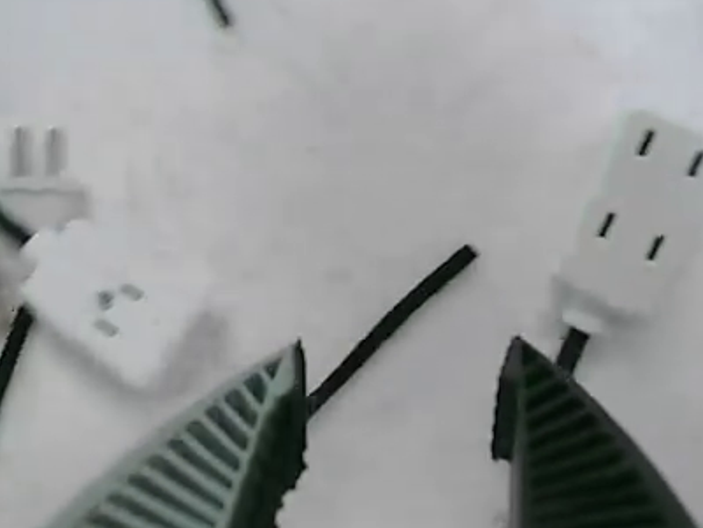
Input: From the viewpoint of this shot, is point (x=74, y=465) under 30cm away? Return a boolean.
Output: True
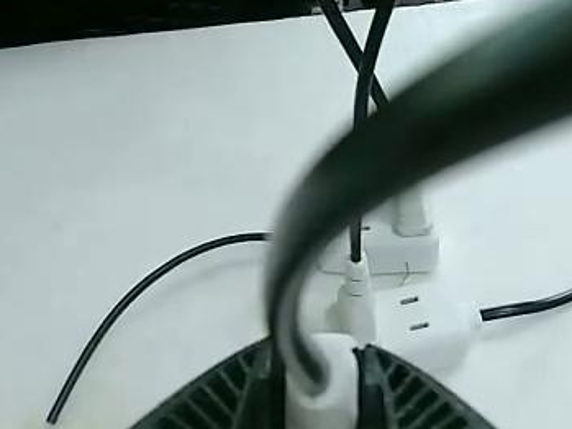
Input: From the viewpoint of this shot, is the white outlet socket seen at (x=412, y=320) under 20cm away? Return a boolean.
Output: False
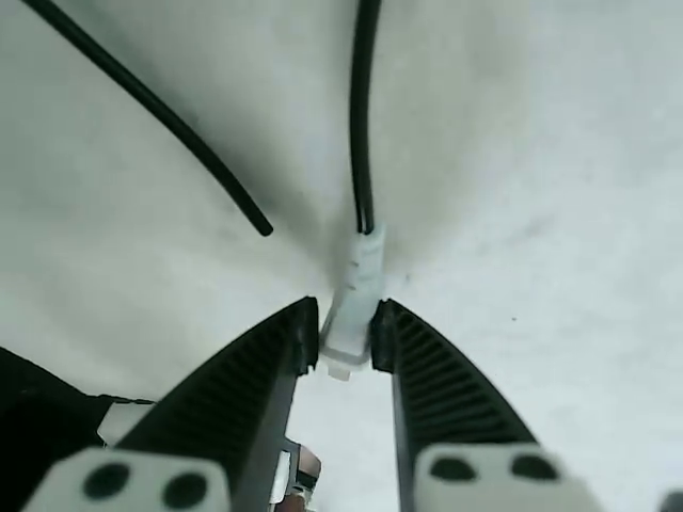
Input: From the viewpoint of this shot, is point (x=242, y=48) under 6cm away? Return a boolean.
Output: False
